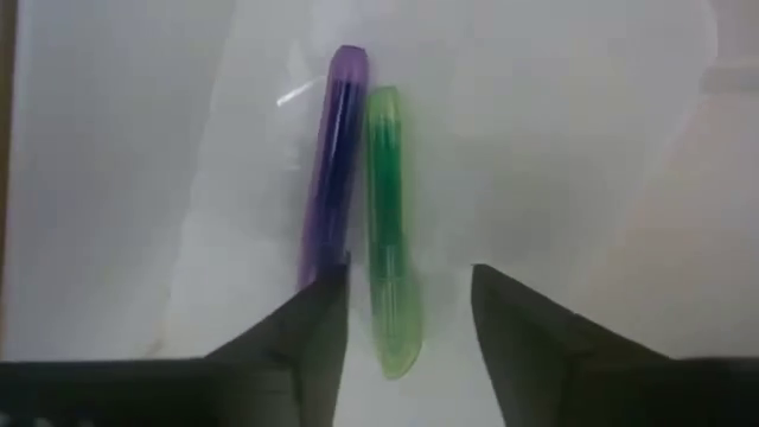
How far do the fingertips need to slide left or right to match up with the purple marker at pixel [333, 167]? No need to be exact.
left by 2 centimeters

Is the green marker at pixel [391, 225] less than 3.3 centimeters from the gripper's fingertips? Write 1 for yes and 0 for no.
1

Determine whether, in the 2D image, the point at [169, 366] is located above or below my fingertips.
below

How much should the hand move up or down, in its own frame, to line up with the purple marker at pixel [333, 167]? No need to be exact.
up by 3 centimeters

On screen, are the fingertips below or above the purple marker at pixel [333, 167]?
below

